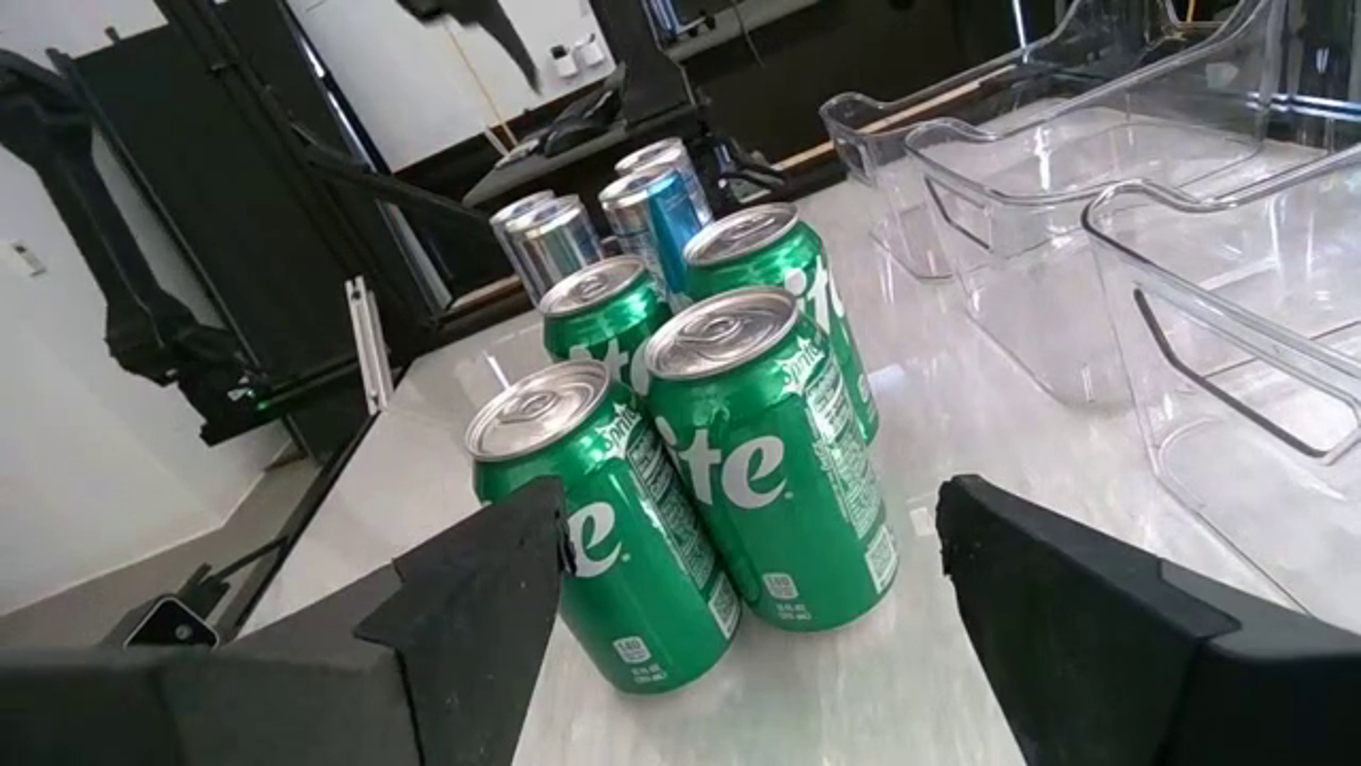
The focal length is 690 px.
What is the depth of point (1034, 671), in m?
0.081
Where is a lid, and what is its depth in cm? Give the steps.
Location: (726, 330)
Opposite edges: (644, 359), (796, 308)
Apparent size = sqrt((796 - 644)^2 + (359 - 308)^2) = 160 px
Actual size ≈ 5.2 cm
Depth = focal length * actual size / apparent size = 690 * 5.2 / 160 = 22.4 cm
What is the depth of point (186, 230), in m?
2.583
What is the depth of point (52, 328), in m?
2.404
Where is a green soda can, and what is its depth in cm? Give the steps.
Location: (649, 607)
Opposite edges: (515, 386), (708, 667)
Apparent size = sqrt((708 - 515)^2 + (667 - 386)^2) = 341 px
Actual size ≈ 12.6 cm
Depth = focal length * actual size / apparent size = 690 * 12.6 / 341 = 25.5 cm
